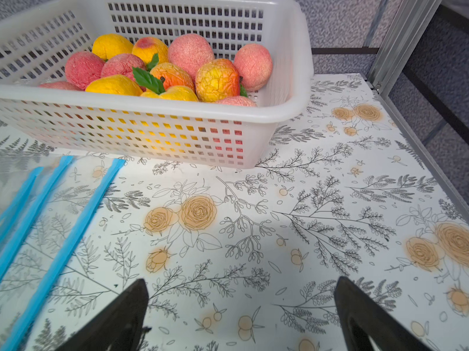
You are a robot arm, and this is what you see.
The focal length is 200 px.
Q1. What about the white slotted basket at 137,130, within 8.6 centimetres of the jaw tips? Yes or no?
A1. no

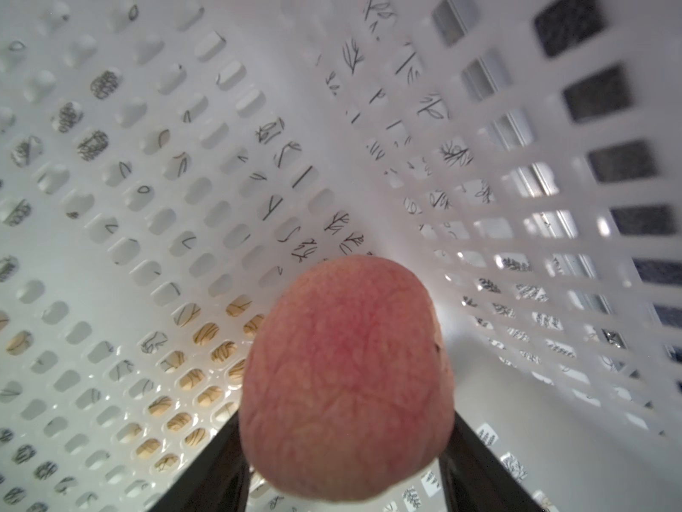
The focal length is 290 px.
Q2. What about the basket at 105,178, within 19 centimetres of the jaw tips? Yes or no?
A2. yes

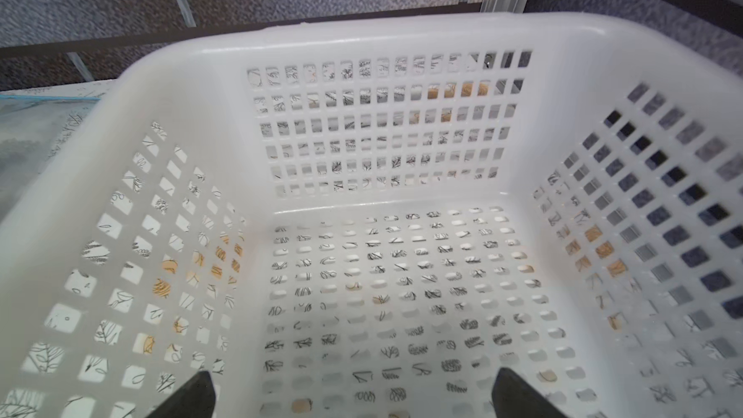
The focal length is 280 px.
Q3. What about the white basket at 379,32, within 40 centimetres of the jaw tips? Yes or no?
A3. yes

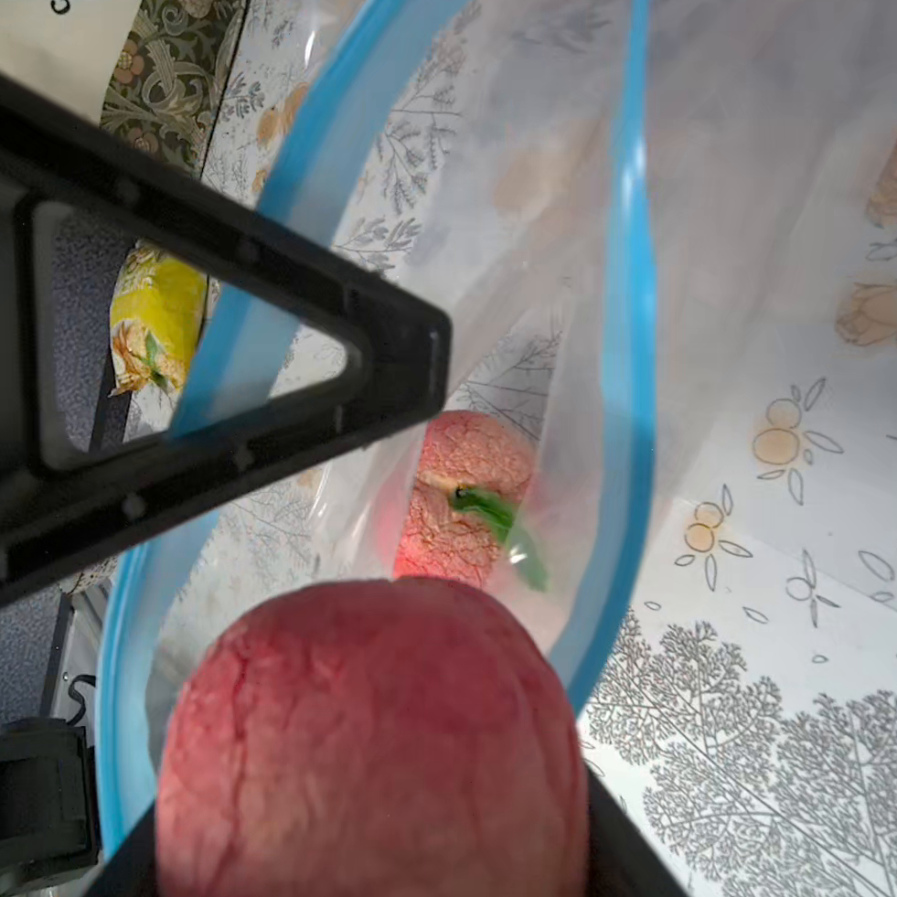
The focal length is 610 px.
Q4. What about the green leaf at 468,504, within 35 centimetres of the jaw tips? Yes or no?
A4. yes

